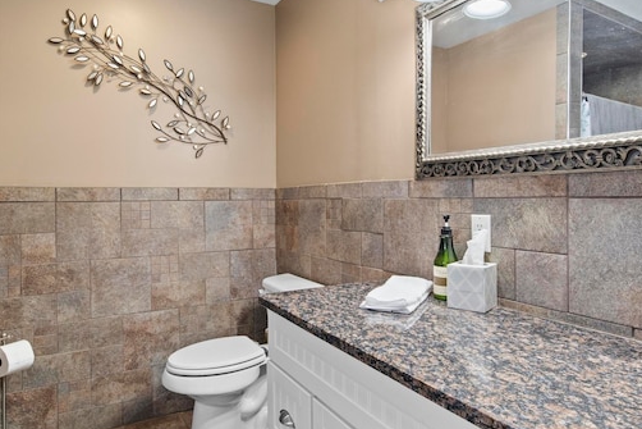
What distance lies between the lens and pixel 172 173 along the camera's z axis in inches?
101

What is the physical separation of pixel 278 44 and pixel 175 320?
6.12 feet

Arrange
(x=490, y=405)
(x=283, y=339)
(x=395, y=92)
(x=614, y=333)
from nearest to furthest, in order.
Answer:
(x=490, y=405)
(x=614, y=333)
(x=283, y=339)
(x=395, y=92)

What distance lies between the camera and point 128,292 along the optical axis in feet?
7.99

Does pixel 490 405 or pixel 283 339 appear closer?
pixel 490 405

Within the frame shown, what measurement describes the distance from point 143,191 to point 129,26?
0.94 metres

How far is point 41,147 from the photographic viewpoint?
7.27ft

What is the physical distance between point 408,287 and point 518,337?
43cm

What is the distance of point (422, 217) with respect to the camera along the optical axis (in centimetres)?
172

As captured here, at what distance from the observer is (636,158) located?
107cm

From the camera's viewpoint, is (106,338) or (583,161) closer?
(583,161)

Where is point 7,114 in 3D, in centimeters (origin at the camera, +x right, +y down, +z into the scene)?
(-160, -51, 213)

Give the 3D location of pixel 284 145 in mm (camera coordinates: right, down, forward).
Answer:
(-236, -446, 2782)

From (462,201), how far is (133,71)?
6.36ft

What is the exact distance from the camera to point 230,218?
2.74 meters

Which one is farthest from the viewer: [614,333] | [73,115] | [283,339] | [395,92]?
[73,115]

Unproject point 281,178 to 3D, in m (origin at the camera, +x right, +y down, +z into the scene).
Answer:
(-0.26, -0.24, 2.82)

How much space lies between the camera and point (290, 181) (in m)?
2.72

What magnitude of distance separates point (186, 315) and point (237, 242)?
1.74 feet

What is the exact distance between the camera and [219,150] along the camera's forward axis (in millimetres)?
2705

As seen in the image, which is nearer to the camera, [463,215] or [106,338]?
[463,215]

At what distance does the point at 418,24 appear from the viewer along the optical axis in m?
1.70

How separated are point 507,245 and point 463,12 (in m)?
0.82
